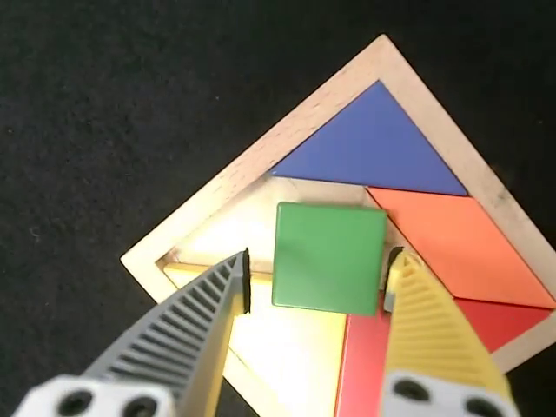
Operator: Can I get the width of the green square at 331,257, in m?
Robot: I'd put it at 0.03m.
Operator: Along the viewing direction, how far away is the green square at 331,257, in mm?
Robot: 129mm.
